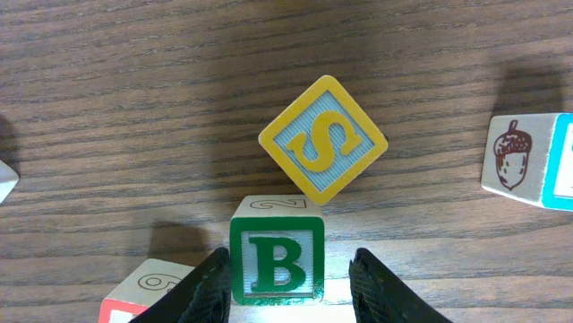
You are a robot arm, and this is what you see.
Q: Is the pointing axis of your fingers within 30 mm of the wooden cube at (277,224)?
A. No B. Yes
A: B.
